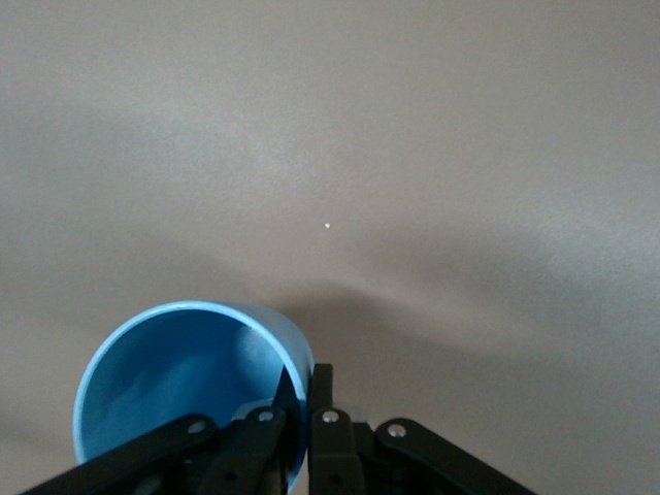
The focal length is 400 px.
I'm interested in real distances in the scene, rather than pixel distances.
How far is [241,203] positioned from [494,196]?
152mm

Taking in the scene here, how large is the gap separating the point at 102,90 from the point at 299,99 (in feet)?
0.412

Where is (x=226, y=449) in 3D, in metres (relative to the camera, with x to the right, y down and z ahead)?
(-0.026, 0.048, 0.096)

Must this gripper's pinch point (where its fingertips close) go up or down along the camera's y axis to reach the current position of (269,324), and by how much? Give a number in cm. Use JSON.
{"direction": "up", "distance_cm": 3.4}

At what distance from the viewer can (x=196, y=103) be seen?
244 mm

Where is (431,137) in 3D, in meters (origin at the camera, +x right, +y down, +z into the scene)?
(0.058, -0.067, 0.233)

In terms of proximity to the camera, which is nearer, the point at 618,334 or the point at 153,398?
the point at 153,398

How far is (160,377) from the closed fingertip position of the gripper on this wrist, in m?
0.065

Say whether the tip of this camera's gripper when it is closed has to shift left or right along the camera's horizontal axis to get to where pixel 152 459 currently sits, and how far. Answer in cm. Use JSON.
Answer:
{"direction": "left", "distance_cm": 3.4}

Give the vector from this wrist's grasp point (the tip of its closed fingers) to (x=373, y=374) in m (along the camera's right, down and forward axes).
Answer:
(0.036, 0.016, 0.090)

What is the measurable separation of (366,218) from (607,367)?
0.564 feet

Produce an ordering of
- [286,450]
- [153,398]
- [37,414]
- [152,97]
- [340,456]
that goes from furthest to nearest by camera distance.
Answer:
[37,414]
[152,97]
[153,398]
[286,450]
[340,456]

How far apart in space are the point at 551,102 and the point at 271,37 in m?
0.166

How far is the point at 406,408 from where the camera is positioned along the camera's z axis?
255mm

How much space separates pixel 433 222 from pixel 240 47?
155mm

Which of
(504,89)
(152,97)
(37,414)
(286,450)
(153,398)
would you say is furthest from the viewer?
(37,414)

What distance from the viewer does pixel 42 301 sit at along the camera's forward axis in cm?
27.1

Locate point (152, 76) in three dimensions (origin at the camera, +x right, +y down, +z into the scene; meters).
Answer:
(-0.112, -0.108, 0.245)

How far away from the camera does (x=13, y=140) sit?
25.8cm

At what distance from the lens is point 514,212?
23.4 centimetres

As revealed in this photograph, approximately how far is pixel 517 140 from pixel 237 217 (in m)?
0.172

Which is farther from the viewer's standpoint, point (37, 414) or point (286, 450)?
point (37, 414)

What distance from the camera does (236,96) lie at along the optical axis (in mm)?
241

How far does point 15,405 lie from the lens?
0.928ft

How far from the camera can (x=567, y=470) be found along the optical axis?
25.0 centimetres

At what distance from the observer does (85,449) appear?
134 mm

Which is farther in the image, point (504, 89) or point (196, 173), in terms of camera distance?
point (196, 173)
